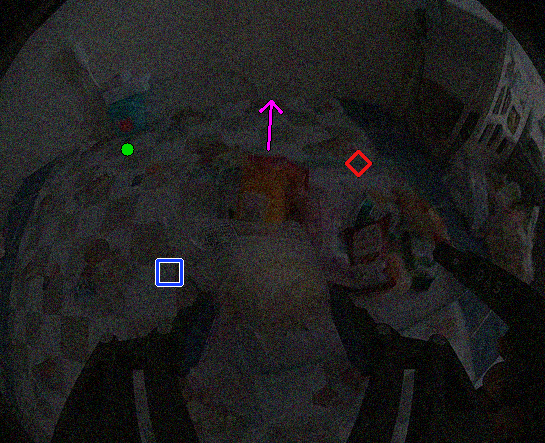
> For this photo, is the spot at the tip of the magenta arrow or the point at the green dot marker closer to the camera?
The point at the green dot marker is nearer.
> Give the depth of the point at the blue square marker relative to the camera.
The point at the blue square marker sits about 213 mm away.
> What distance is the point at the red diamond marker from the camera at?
I'd say 286 mm.
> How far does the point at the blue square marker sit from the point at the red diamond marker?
My estimate is 297 mm.
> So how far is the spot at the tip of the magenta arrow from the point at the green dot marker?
~336 mm
